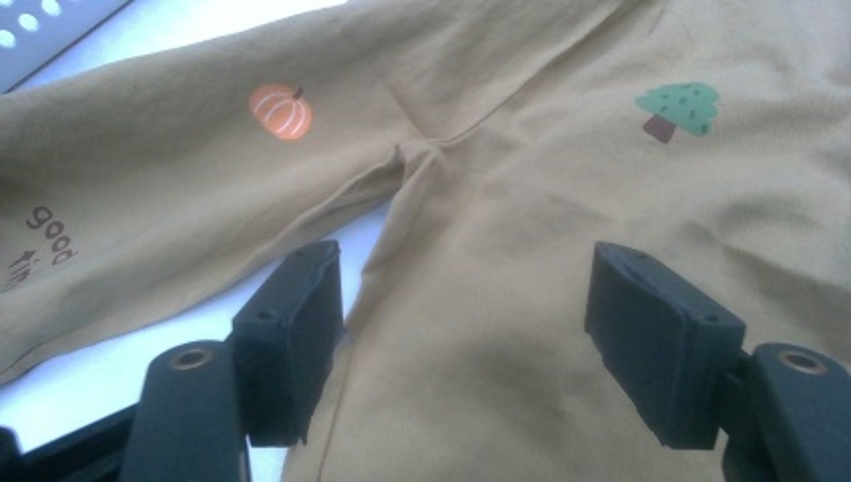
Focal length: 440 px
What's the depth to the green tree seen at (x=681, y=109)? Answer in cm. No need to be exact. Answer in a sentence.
The range from the camera to the green tree seen at (x=681, y=109) is 17 centimetres.
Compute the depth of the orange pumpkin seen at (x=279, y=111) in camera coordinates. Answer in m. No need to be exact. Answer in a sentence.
From the viewpoint of this photo, the orange pumpkin seen at (x=279, y=111) is 0.19 metres away.
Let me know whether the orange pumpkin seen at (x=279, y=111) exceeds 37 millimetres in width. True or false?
False.
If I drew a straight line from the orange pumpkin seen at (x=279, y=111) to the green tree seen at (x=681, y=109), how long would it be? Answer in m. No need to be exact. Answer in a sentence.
The segment joining the orange pumpkin seen at (x=279, y=111) and the green tree seen at (x=681, y=109) has a length of 0.17 metres.
